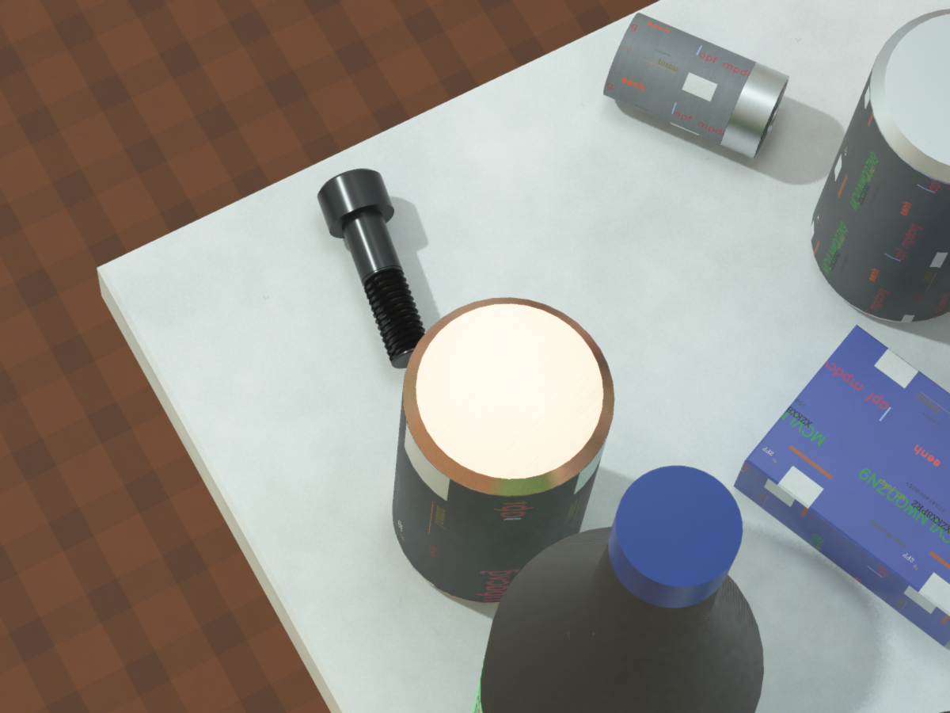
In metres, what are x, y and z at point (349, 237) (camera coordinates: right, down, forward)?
(-0.045, -0.043, 0.971)

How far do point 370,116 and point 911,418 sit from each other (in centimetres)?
100.3

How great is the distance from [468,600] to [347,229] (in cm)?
14.1

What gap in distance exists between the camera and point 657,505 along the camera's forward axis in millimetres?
638

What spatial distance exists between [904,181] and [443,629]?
0.719ft

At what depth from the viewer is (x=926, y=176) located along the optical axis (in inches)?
34.67

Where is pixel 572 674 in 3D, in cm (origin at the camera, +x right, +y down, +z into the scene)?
(2.5, 8.3, 70.4)

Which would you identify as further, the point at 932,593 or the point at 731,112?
the point at 731,112

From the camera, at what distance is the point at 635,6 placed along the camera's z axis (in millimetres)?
1948

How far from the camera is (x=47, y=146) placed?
1881mm

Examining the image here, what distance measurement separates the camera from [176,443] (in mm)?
1805

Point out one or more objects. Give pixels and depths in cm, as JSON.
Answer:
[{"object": "can", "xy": [497, 442], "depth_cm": 83.2}, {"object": "bottle", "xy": [632, 612], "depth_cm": 66.0}]

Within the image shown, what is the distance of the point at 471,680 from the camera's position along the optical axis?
0.930 meters

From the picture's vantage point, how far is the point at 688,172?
3.303 ft

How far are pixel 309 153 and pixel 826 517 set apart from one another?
1.009 metres

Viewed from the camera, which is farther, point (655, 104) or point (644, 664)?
point (655, 104)

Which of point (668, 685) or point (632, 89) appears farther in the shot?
point (632, 89)

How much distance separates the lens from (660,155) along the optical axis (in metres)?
1.009
